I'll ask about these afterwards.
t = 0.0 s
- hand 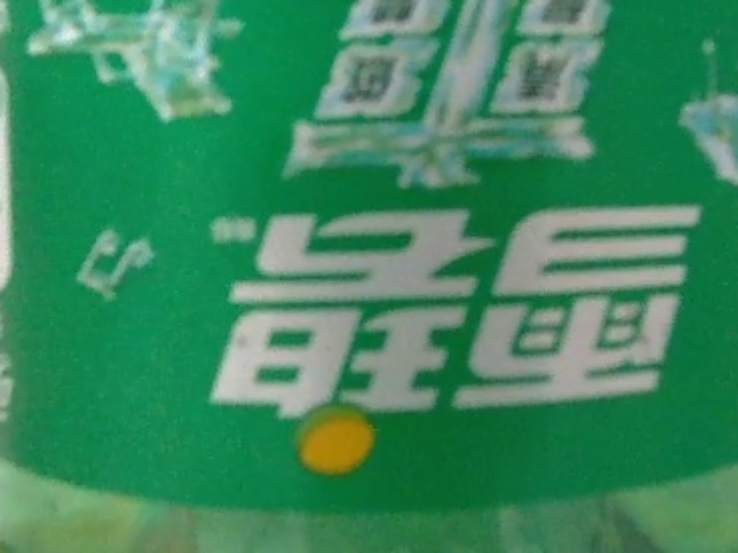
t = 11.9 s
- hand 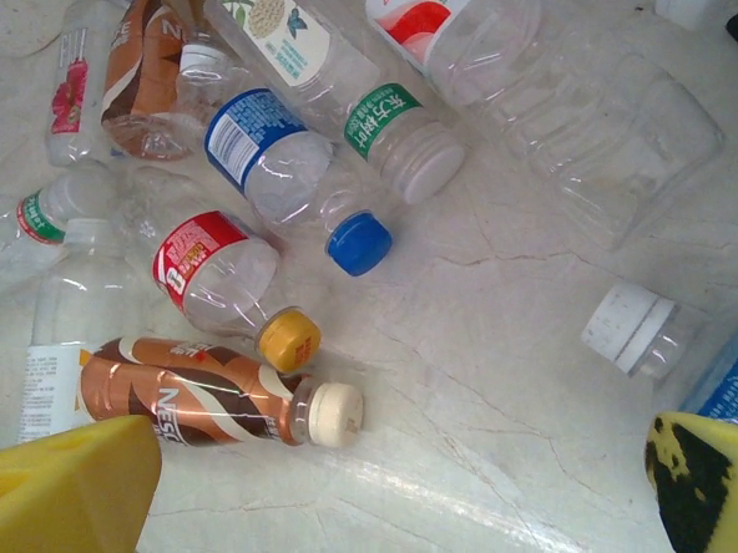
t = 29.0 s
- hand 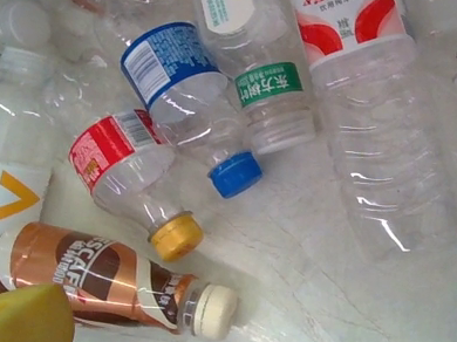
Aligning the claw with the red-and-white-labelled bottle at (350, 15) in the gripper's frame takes 2.8 centimetres right and 2.2 centimetres up.
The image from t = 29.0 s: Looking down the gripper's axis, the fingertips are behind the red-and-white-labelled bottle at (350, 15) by 17.6 centimetres.
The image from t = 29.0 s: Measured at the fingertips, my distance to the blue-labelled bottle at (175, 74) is 21.3 centimetres.
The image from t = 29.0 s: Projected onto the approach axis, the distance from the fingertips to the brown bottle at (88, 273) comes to 14.8 centimetres.
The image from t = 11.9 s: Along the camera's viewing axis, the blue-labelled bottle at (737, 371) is 14.9 centimetres out.
